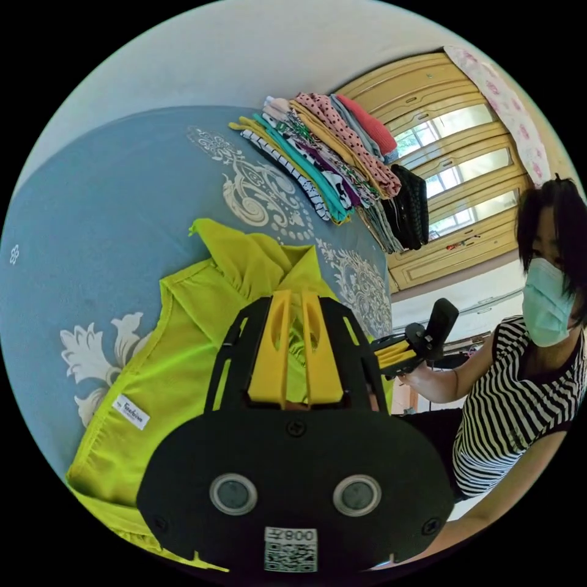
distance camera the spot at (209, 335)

176 mm

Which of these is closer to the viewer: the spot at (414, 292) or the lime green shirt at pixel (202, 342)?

the lime green shirt at pixel (202, 342)

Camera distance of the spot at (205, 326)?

176 mm

